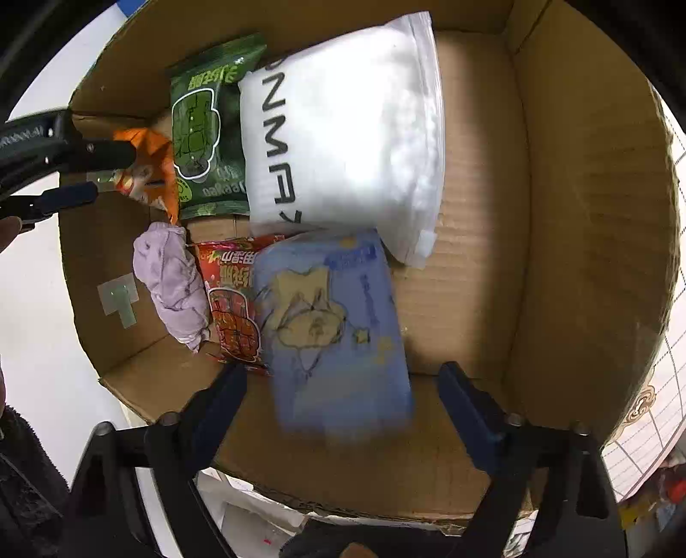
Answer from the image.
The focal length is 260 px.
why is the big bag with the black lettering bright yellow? it isn't yellow, the bag with the black lettering is white.
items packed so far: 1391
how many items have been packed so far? 1391 items
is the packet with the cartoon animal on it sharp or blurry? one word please blurry
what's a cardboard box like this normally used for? it's normally used for storing or shipping things.
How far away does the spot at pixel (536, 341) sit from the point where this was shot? 10.8 cm
